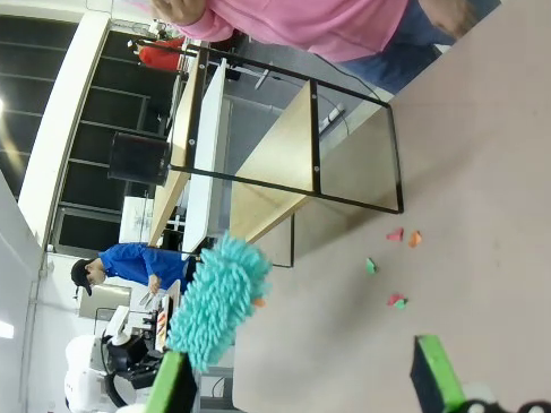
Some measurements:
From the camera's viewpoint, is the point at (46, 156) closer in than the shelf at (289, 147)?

Nope

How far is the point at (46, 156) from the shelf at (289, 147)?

Approx. 5.04m

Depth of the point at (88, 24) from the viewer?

Approx. 5.17m

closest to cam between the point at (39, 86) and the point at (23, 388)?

The point at (23, 388)

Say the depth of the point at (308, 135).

Approx. 0.58m

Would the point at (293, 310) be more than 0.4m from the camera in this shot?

Yep

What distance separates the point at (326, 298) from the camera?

Approx. 0.78m

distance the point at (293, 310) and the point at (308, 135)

Approx. 0.45m

